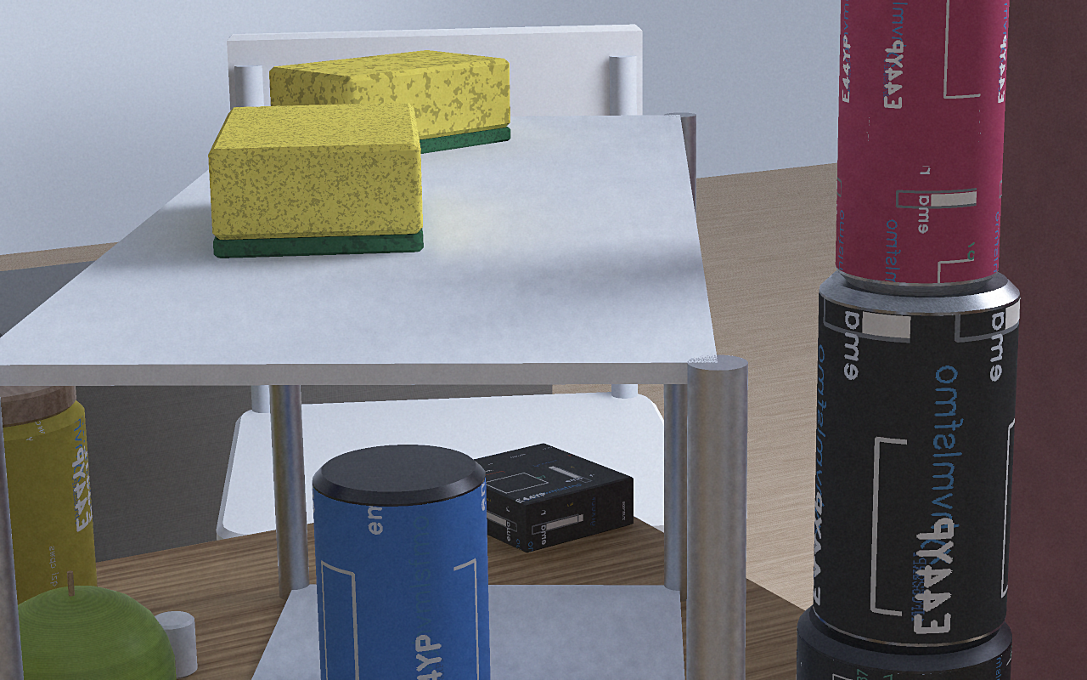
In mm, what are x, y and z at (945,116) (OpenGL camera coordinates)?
(125, 70, -634)

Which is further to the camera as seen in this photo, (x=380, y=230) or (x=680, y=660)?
(x=680, y=660)

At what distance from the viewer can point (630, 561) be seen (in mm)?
1081

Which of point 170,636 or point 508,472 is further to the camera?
point 508,472

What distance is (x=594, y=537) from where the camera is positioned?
1118 mm

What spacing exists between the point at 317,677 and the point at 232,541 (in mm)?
212

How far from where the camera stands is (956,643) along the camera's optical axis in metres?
0.676

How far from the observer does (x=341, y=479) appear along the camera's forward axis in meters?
0.851

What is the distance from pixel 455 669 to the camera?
0.859 m

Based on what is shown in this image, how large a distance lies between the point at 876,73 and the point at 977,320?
0.086 m

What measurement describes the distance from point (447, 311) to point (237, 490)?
52.00 inches

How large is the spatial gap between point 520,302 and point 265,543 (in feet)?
1.826

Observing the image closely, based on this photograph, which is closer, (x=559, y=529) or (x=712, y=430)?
(x=712, y=430)

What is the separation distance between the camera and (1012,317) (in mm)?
662

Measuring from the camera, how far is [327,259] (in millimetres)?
657

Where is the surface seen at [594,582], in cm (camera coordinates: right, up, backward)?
(2.7, -12.6, -105.2)

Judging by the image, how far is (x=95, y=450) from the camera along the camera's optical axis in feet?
8.066
